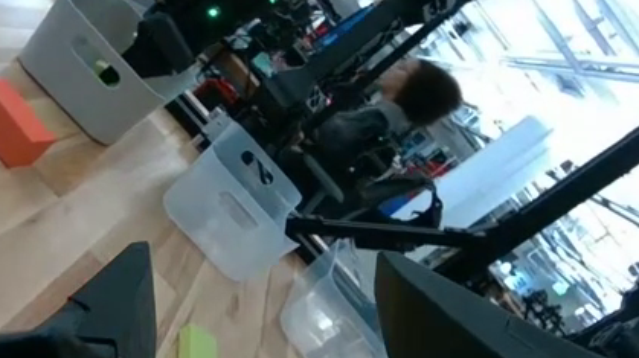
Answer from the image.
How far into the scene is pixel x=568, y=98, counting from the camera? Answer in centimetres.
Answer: about 404.8 centimetres
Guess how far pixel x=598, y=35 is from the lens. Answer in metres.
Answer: about 3.913 metres
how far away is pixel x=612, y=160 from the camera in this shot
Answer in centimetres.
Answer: about 73.9 centimetres
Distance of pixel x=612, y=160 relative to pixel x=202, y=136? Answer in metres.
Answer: about 0.584 metres
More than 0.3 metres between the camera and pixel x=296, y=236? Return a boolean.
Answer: true
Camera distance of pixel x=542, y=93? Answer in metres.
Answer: about 4.143 metres
